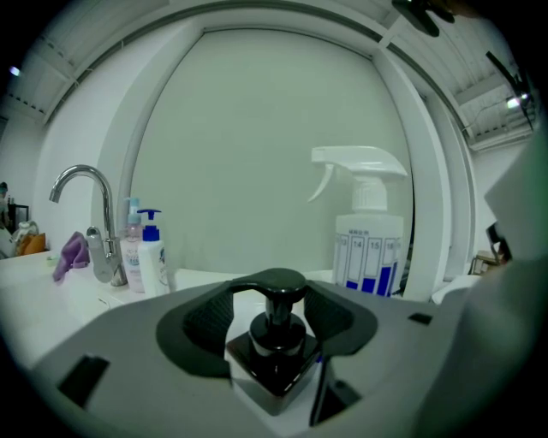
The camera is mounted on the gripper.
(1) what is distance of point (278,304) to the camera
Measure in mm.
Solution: 91 mm
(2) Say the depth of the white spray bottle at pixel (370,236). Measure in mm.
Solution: 83 mm
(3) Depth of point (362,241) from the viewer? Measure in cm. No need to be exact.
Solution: 9 cm
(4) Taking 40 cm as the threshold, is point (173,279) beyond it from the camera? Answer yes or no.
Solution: No
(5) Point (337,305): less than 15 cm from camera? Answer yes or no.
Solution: Yes
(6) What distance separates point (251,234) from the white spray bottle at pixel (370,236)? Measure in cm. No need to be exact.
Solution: 39 cm
